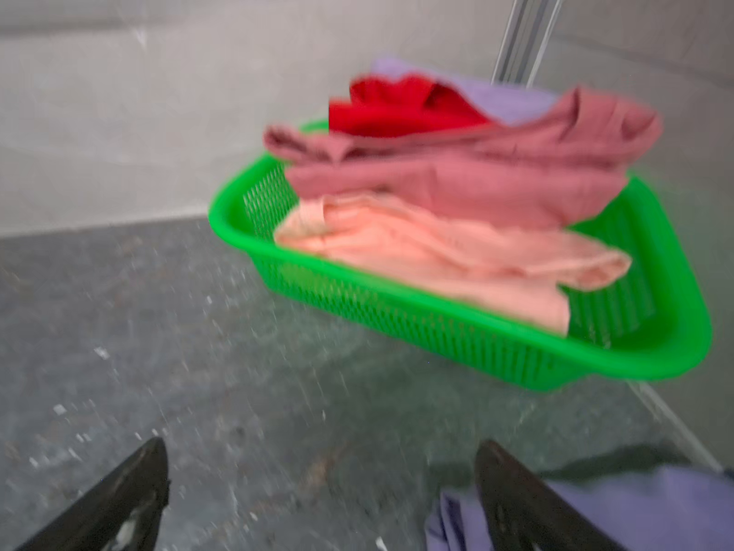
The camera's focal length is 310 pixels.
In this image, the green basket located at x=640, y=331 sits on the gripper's right.
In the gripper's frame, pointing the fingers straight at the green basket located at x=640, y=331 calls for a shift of 21.3 cm to the right and 3.6 cm down.
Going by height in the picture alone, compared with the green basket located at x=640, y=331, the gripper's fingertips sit lower.
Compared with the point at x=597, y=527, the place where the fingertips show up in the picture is higher.
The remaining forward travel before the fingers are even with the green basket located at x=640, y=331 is 10.4 cm.
